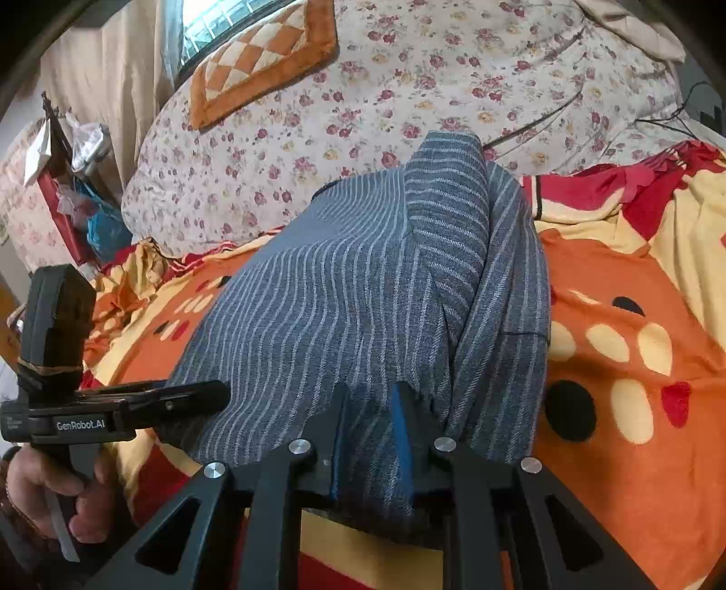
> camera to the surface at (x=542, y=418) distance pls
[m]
approximately 0.108m
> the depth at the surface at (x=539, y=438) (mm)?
approximately 102mm
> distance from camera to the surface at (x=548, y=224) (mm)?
approximately 233mm
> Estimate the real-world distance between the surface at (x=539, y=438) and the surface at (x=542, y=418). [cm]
approximately 1.0cm
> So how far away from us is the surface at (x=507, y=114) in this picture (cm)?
approximately 29.3cm
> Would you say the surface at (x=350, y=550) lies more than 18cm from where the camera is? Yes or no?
no
